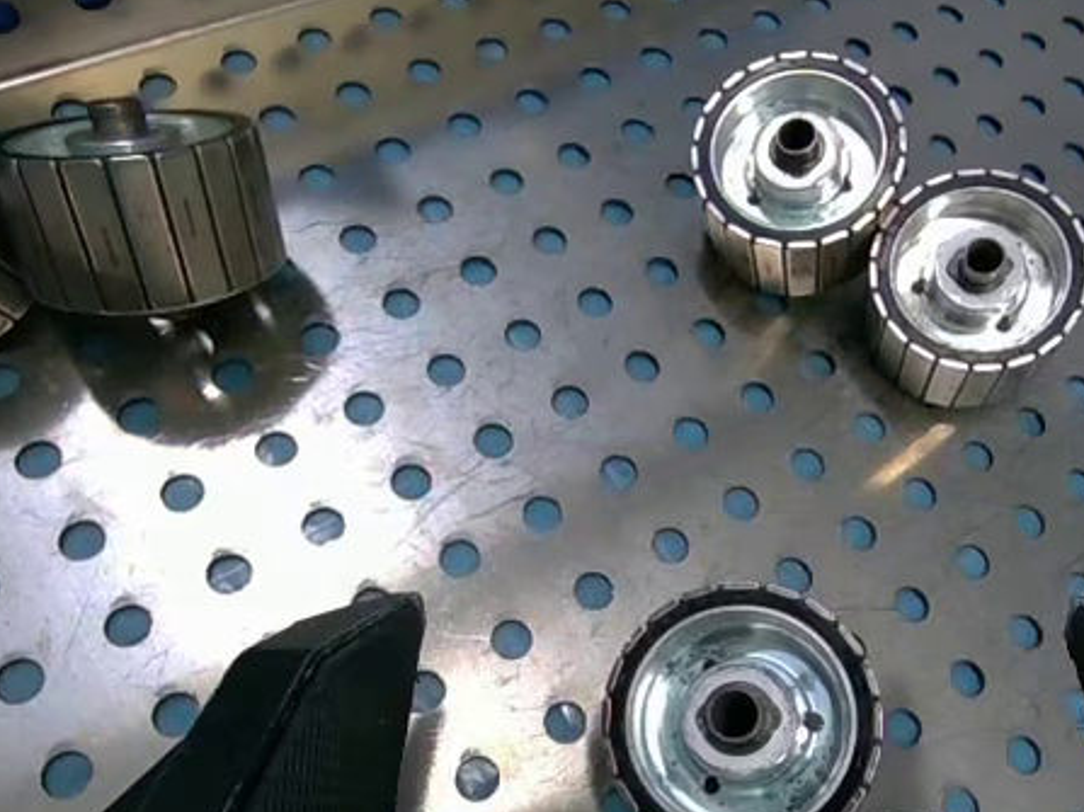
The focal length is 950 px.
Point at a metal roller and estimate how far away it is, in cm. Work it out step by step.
Location: (141, 212)
Edge pixels: (15, 237), (264, 174)
Size in the image = √((264 - 15)² + (237 - 174)²) = 257 px
Physical size ≈ 3.3 cm
Distance from the camera = focal length × physical size / size in the image = 950 × 3.3 / 257 = 12.2 cm
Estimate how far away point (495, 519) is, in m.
0.146
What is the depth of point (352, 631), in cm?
8.7
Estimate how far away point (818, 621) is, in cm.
12.5
